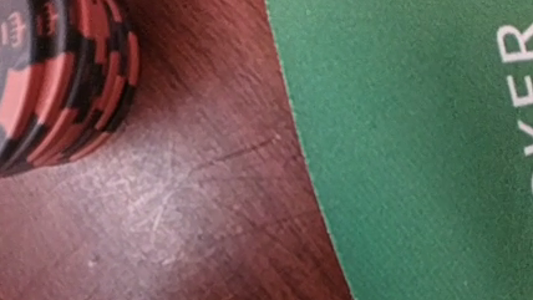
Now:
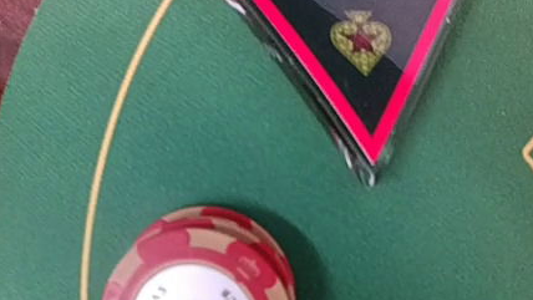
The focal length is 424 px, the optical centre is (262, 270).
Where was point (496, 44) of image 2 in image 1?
out of view
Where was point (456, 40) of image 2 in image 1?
out of view
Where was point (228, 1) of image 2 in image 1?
out of view
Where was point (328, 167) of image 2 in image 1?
out of view
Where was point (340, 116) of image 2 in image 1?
out of view
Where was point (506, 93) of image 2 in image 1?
out of view
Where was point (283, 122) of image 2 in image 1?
out of view
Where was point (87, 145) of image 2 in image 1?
out of view
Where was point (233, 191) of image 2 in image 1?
out of view
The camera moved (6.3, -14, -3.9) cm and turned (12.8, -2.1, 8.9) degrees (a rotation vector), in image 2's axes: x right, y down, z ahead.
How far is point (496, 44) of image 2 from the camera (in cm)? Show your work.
In image 1: out of view, so can't triangulate
Depth ≈ 8.2 cm
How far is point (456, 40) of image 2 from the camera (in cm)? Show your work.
In image 1: out of view, so can't triangulate
Depth ≈ 8.2 cm
